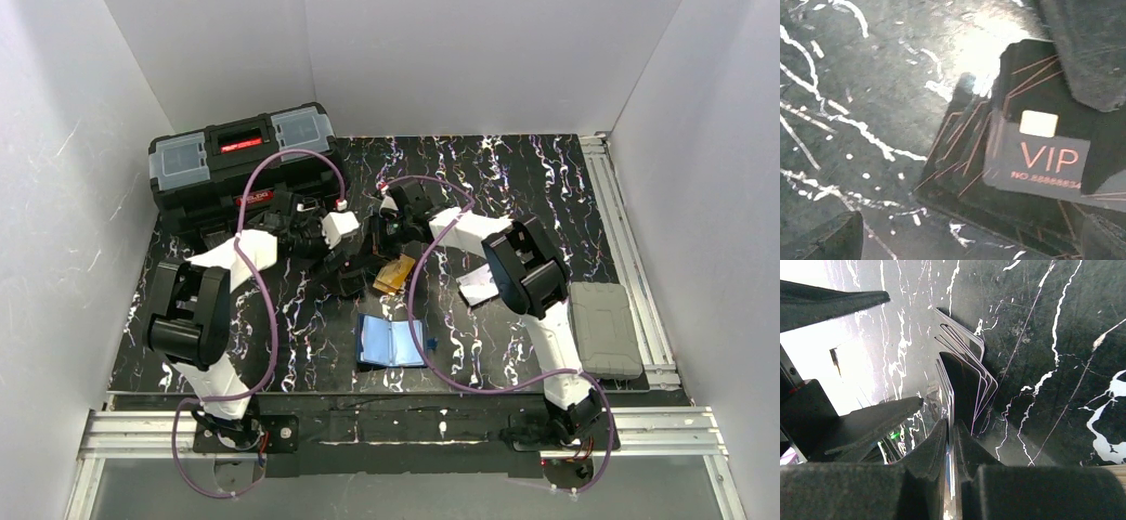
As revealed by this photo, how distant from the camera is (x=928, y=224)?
0.180 metres

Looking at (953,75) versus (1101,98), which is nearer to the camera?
(1101,98)

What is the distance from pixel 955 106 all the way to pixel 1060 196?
5.3 centimetres

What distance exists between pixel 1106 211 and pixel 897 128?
0.291 feet

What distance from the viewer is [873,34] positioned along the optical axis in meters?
0.177

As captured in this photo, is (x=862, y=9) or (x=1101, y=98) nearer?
(x=1101, y=98)

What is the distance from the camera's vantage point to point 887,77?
17.8cm

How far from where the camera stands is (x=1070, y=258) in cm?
16.6

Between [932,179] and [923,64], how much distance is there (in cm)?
4.5

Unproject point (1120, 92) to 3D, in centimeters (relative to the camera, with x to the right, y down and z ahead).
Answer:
(4.8, -1.1, 12.2)

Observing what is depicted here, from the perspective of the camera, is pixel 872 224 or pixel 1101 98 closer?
pixel 1101 98

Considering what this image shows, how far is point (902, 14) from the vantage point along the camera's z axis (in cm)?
17.5

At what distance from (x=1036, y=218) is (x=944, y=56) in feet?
0.237

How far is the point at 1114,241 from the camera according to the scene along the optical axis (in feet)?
0.368

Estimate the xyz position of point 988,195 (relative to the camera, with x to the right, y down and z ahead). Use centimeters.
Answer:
(1.4, 2.5, 16.5)

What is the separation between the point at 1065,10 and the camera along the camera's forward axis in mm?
111

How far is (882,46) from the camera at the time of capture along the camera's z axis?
177mm

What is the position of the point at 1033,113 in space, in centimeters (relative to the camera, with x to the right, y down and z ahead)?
(2.9, -0.6, 15.6)

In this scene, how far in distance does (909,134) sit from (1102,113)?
0.075 m

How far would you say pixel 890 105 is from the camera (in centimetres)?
17.8

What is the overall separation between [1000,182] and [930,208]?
3.3 cm
